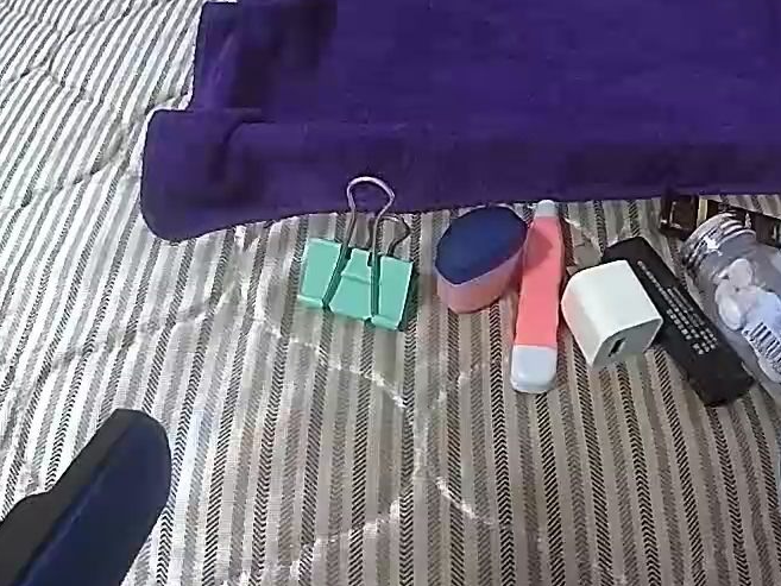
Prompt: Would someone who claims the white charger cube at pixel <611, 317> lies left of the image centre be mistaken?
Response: Yes.

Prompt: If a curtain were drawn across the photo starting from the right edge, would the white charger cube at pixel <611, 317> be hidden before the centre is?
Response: Yes.

